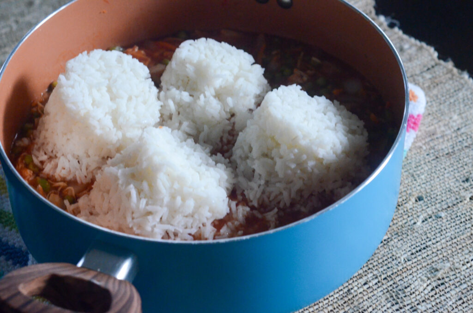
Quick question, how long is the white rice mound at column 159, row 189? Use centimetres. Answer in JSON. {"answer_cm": 9.3}
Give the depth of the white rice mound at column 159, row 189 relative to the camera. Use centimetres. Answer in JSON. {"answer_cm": 43.1}
